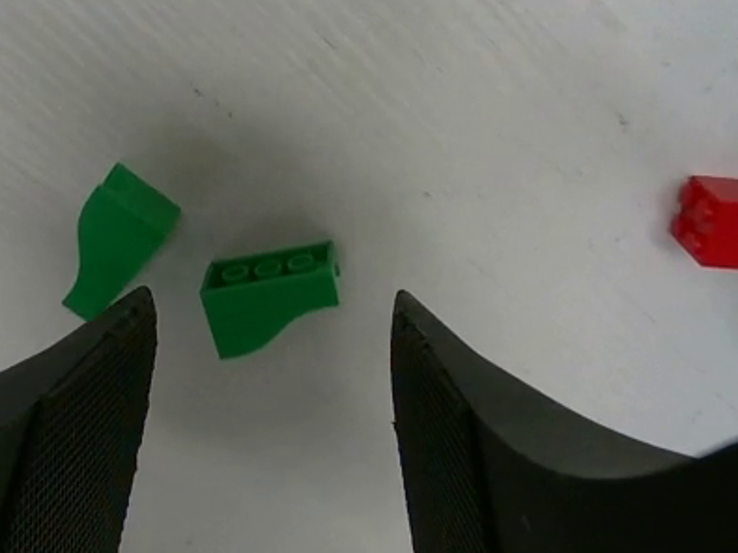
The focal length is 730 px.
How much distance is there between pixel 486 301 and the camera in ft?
0.620

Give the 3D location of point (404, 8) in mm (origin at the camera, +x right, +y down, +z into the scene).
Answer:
(7, -57, 154)

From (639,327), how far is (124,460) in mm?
133

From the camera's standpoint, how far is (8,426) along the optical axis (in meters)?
0.078

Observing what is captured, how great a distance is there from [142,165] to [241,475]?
0.097 metres

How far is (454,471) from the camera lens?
0.087 m

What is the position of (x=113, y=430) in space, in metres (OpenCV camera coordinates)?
(-0.041, 0.024, 0.114)

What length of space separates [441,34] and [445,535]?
0.106 meters

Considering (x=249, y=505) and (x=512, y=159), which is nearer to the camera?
(x=512, y=159)

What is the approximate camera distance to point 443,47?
15.8cm

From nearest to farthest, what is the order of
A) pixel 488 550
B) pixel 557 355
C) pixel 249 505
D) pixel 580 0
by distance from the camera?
1. pixel 488 550
2. pixel 580 0
3. pixel 557 355
4. pixel 249 505

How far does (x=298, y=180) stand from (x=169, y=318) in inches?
2.02

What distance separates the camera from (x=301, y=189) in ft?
0.567

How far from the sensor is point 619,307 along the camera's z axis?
0.626 ft

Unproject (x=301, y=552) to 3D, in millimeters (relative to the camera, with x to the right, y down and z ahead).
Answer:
(-21, 84, 229)

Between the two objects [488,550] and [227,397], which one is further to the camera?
[227,397]

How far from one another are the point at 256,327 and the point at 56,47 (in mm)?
78

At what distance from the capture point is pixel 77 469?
0.097 metres

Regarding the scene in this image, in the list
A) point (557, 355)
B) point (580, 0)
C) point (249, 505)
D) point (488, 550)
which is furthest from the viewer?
point (249, 505)

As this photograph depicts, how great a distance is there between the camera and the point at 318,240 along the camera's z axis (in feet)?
0.587

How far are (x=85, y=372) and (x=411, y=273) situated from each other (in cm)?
10.0

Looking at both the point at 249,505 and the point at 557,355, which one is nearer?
the point at 557,355

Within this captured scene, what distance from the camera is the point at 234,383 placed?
0.198m
